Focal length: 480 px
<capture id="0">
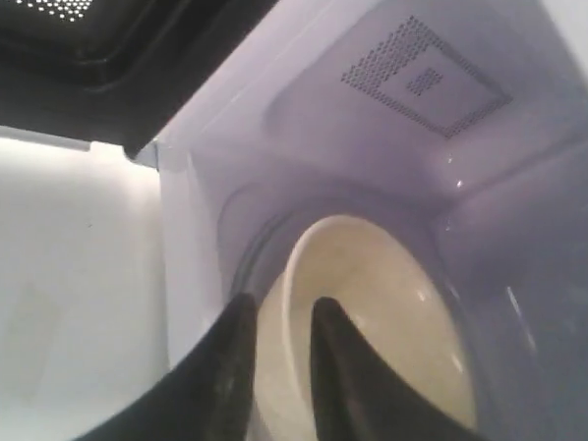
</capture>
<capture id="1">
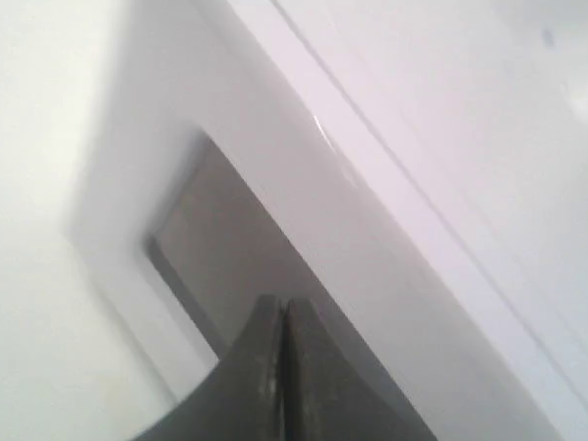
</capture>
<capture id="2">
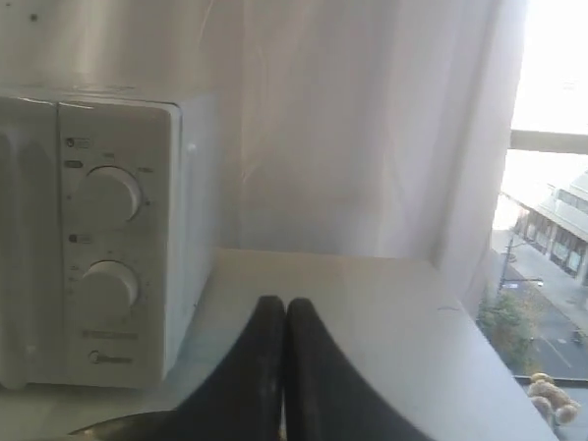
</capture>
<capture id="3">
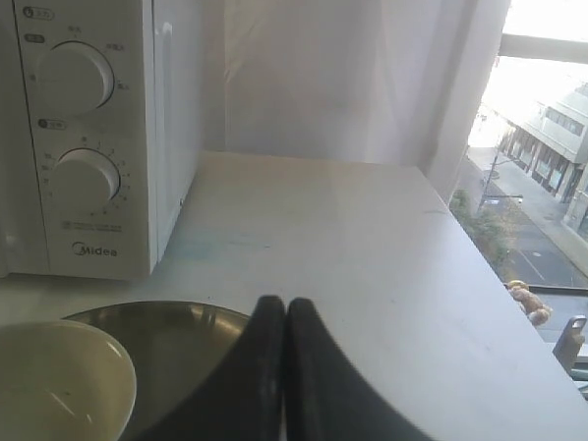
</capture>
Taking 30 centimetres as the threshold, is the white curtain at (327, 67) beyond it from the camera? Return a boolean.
true
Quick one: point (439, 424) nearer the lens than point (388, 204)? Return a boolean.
true
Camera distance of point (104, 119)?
I'd estimate 31.8 centimetres.
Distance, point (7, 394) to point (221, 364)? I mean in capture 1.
The distance is about 29.8 centimetres.
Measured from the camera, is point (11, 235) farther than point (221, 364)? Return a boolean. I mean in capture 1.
true
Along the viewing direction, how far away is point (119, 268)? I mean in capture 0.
The camera is 26.5 centimetres from point (119, 268).
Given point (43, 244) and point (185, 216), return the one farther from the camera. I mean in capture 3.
I'd go with point (185, 216).
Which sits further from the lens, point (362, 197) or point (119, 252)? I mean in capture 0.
It would be point (362, 197).
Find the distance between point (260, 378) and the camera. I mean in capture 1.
It's 8.1 centimetres away.
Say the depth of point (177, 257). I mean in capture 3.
43.8 centimetres.
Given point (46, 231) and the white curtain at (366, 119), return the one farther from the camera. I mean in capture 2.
Probably the white curtain at (366, 119).
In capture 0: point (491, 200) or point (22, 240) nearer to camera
Point (22, 240), I think.
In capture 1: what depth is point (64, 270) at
Close to 36.8 centimetres.
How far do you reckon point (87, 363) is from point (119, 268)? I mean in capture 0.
roughly 5.3 centimetres
